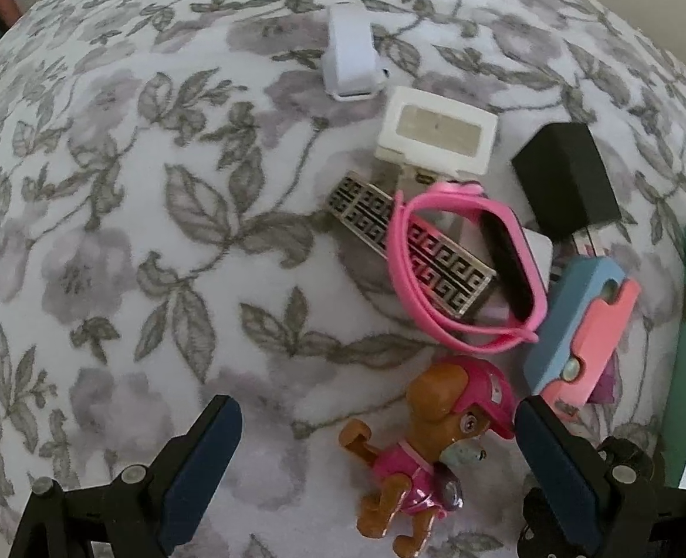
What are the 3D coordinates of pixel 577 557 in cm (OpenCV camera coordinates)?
(8.0, 9.7, 7.7)

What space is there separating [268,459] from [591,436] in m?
0.155

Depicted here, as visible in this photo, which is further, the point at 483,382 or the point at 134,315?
the point at 134,315

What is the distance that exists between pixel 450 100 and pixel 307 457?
0.170m

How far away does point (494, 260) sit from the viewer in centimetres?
12.2

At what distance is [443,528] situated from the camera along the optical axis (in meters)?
0.127

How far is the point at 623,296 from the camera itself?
4.69 inches

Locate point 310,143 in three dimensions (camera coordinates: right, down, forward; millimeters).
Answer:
(-18, -69, 174)

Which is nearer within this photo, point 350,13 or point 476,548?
point 476,548

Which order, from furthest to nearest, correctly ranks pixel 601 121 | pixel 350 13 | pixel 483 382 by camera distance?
pixel 601 121 > pixel 350 13 > pixel 483 382

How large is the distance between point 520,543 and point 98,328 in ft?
0.739

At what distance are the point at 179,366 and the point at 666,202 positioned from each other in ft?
1.007

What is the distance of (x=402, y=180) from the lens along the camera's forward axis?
158mm

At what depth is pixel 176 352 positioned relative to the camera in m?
0.148

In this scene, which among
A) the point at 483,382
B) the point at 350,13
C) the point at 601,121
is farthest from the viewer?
the point at 601,121

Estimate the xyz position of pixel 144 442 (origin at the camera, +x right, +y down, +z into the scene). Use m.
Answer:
(-0.094, 0.073, 0.136)

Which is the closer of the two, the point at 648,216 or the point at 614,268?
the point at 614,268

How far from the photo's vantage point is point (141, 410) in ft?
0.460

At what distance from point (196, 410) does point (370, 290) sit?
0.306 feet

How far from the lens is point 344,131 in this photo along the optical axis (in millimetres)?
176

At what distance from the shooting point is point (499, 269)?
0.121 meters

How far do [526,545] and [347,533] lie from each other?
0.261ft

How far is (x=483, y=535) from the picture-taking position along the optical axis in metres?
0.125
